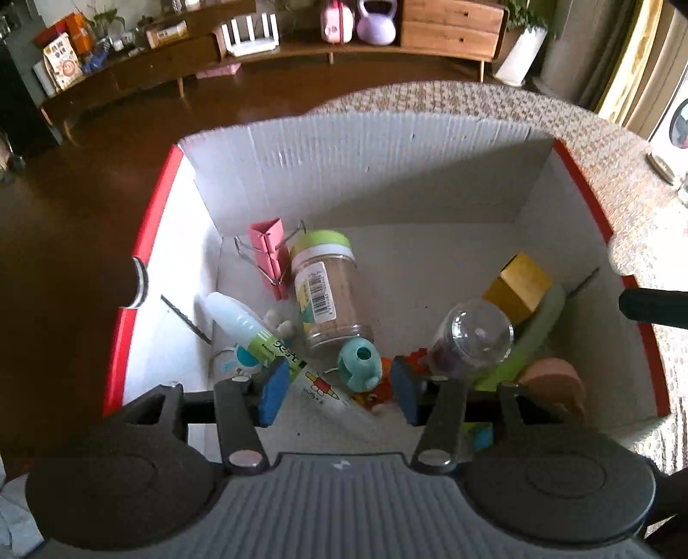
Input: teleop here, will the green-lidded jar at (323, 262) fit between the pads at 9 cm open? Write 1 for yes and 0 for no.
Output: 1
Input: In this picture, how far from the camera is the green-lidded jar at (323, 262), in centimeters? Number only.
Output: 20.8
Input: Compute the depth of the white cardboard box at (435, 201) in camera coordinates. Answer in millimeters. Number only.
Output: 247
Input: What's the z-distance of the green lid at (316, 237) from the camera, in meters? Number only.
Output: 0.215
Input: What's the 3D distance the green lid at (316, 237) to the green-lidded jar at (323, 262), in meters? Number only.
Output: 0.019
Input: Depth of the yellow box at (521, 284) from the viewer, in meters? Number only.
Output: 0.164
